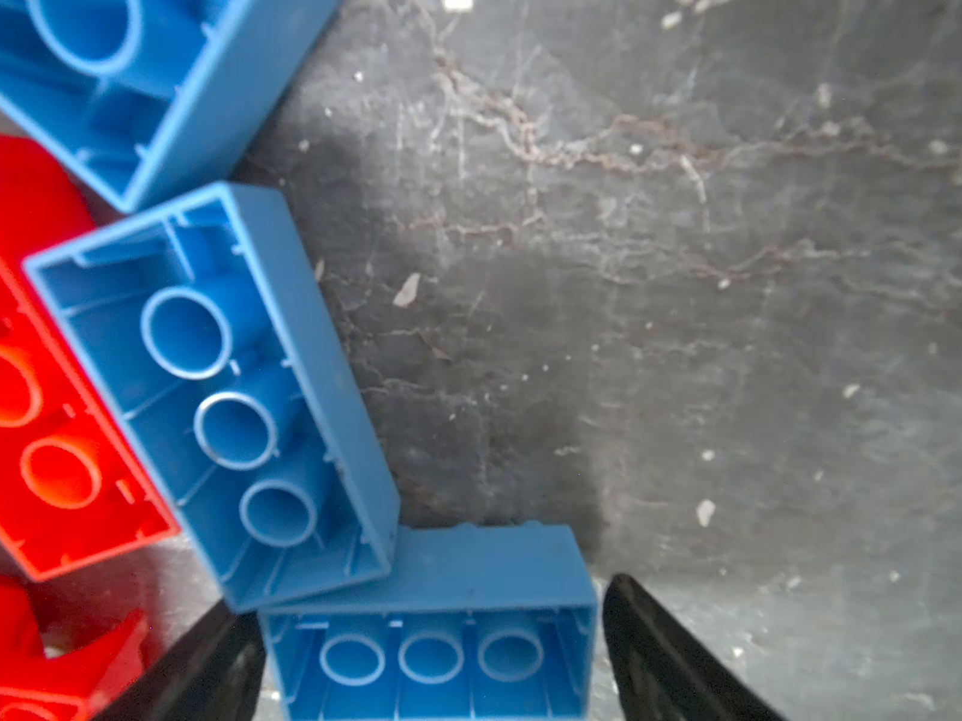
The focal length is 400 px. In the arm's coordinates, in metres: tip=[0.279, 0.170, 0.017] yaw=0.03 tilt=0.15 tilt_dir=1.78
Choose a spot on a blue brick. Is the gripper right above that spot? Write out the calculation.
Blue brick: pixel (431, 661)
Going straight down, the gripper lands at: (437, 590)
Error right in the image ≈ -0.001 m
Error up in the image ≈ -0.005 m
Image right, in the arm's axes = (cos(yaw), sin(yaw)) = (cos(0.03), sin(0.03)) = (1.000, 0.030)
Image up, in the arm's axes = (-sin(yaw), cos(yaw)) = (-0.030, 1.000)
Move = error right · image right + error up · image up = -0.001 · (1.000, 0.030) + (-0.005) · (-0.030, 1.000) = (-0.001, -0.005) m
Target = tip + move = (0.279, 0.170) + (-0.001, -0.005) = (0.278, 0.165) m
Distance to move = √((-0.001)² + (-0.005)²) = 0.005 m
Lined up (within 0.02 m)? 0.005 < 0.02, so yes
